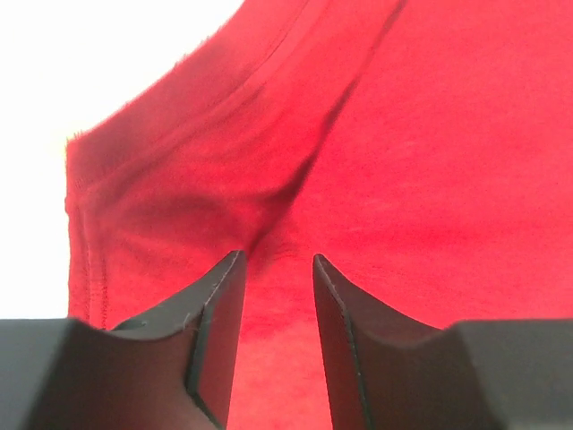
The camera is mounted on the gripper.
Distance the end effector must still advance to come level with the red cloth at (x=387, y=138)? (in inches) 1.5 inches
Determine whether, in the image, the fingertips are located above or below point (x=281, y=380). above
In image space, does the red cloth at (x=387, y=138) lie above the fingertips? yes
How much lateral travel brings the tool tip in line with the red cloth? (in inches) right by 1.8 inches
